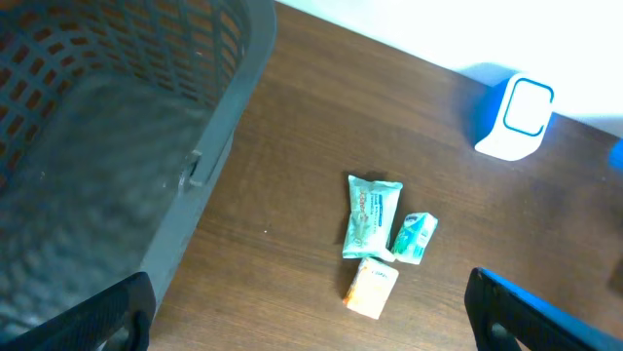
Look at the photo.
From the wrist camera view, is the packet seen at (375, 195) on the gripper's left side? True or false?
false
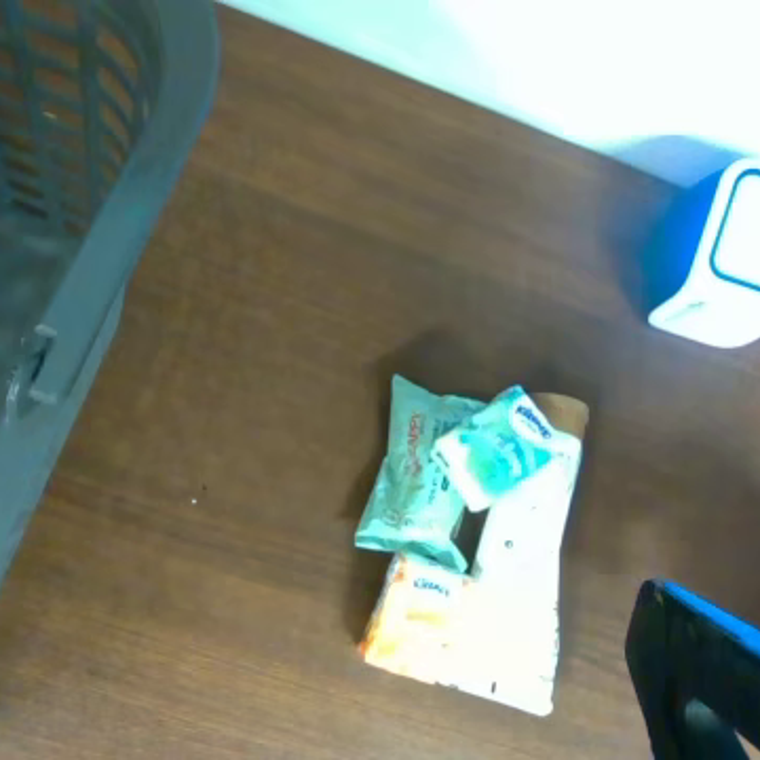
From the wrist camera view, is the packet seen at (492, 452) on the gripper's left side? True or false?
false
